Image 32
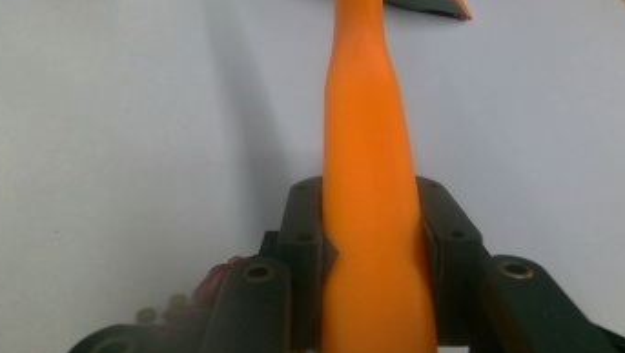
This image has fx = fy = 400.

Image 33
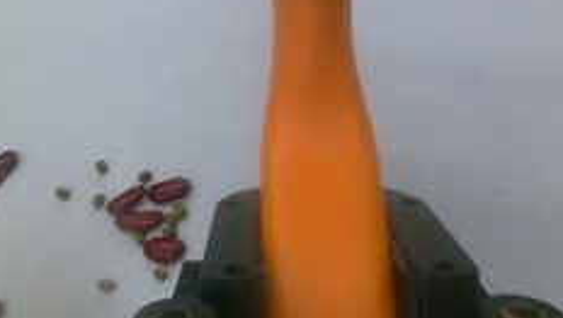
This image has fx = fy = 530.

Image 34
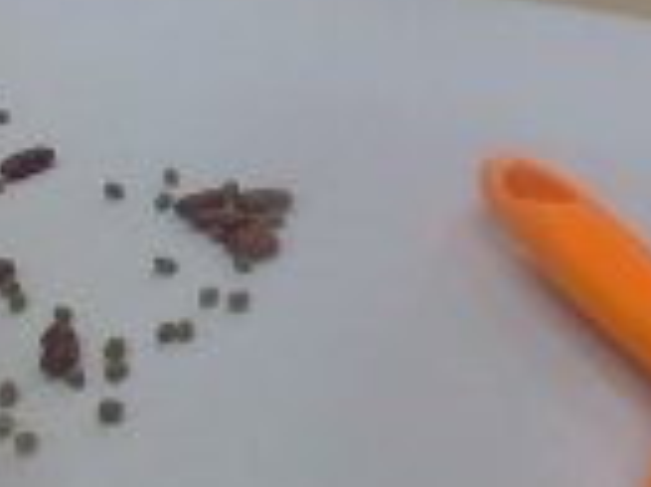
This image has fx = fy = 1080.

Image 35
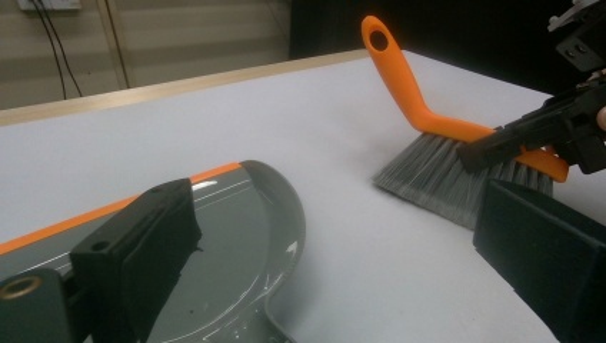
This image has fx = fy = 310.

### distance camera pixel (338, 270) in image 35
~20.3 cm

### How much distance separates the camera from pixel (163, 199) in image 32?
~15.2 cm

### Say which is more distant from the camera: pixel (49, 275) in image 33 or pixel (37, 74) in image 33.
pixel (37, 74) in image 33

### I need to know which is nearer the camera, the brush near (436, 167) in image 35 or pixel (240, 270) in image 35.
pixel (240, 270) in image 35

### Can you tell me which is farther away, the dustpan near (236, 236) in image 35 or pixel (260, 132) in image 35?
pixel (260, 132) in image 35

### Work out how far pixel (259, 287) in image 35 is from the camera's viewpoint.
~18.7 cm

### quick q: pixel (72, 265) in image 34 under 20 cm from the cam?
no

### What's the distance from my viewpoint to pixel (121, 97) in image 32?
~17.6 cm

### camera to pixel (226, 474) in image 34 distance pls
~20.4 cm

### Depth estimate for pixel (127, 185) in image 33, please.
~19.8 cm

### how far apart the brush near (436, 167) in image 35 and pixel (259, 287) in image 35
~17.7 cm

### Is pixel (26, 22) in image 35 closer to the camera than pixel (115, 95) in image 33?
no

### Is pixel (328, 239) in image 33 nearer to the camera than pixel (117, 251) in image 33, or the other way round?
pixel (328, 239) in image 33

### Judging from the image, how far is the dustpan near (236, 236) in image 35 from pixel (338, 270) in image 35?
~7.4 cm

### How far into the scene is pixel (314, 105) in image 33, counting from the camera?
~8.4 cm

